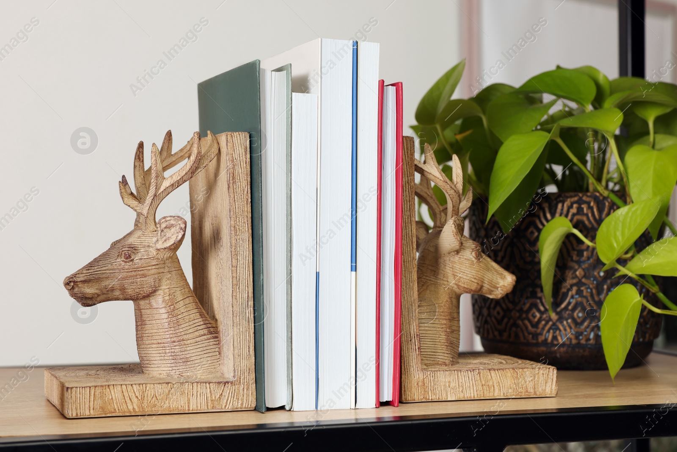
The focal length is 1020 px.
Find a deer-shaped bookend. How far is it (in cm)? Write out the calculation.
Location: (161, 299)
Edges: (149, 411), (169, 131)
Size in pixels = sqrt((169 - 149)**2 + (411 - 131)**2) = 281 px
Actual size ~ 17.9 cm
Depth = focal length * actual size / size in pixels = 1020 * 17.9 / 281 = 65.0 cm
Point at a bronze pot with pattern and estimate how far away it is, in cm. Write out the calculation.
Location: (568, 290)
Edges: (482, 199), (598, 369)
Size in pixels = sqrt((598 - 482)**2 + (369 - 199)**2) = 206 px
Actual size ~ 16.4 cm
Depth = focal length * actual size / size in pixels = 1020 * 16.4 / 206 = 81.2 cm
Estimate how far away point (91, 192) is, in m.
1.024
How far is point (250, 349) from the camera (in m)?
0.646
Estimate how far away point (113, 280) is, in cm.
64.1
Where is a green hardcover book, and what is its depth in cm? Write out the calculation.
Location: (227, 116)
Edges: (230, 70), (262, 409)
Size in pixels = sqrt((262 - 230)**2 + (409 - 70)**2) = 341 px
Actual size ~ 22.1 cm
Depth = focal length * actual size / size in pixels = 1020 * 22.1 / 341 = 66.1 cm
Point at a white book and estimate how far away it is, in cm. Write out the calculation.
Location: (334, 209)
Edges: (323, 40), (339, 406)
Size in pixels = sqrt((339 - 323)**2 + (406 - 40)**2) = 366 px
Actual size ~ 23.5 cm
Depth = focal length * actual size / size in pixels = 1020 * 23.5 / 366 = 65.5 cm
